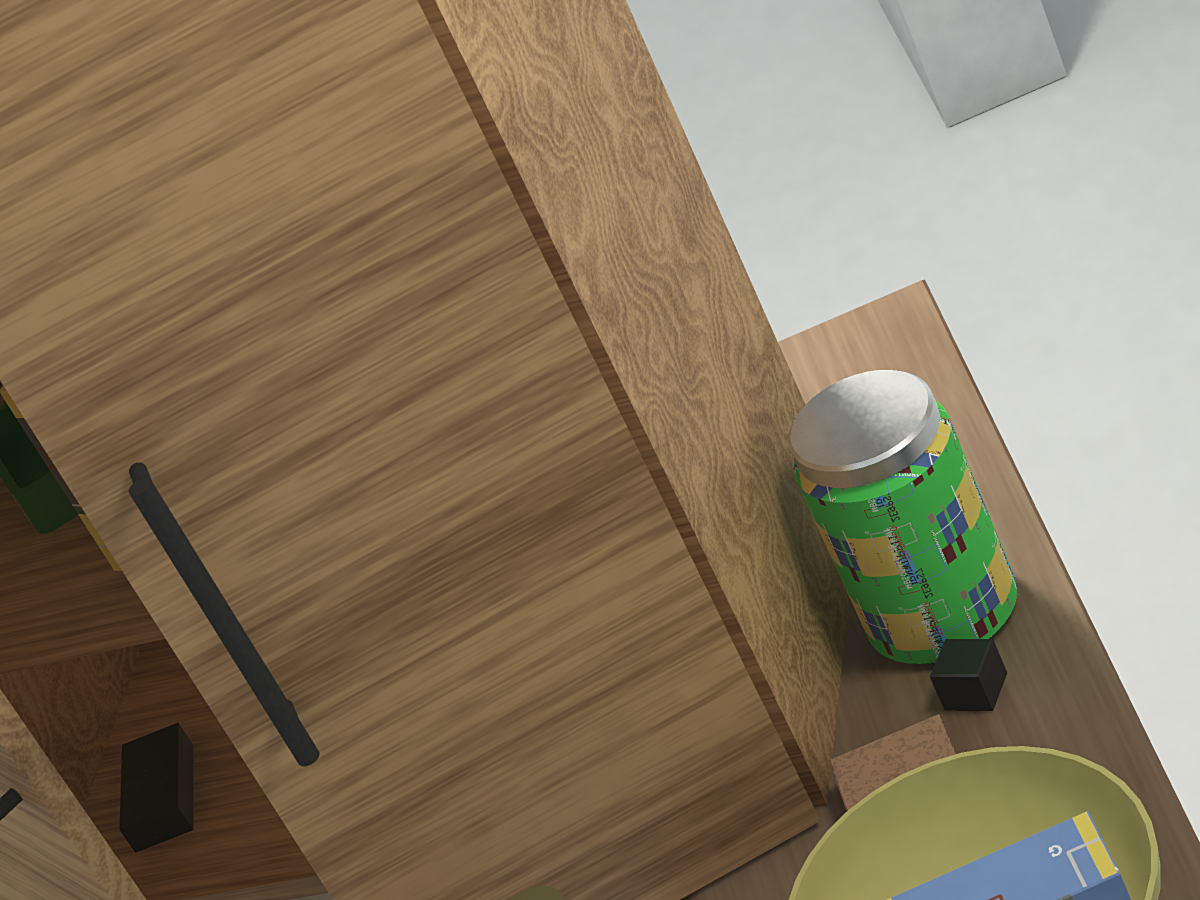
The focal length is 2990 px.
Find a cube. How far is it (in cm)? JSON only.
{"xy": [968, 674], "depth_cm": 151.5}
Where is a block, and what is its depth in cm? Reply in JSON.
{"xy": [157, 788], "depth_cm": 168.8}
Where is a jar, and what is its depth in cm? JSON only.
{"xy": [901, 514], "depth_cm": 150.5}
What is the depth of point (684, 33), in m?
4.226
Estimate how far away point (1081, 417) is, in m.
3.225
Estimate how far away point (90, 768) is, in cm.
175.1
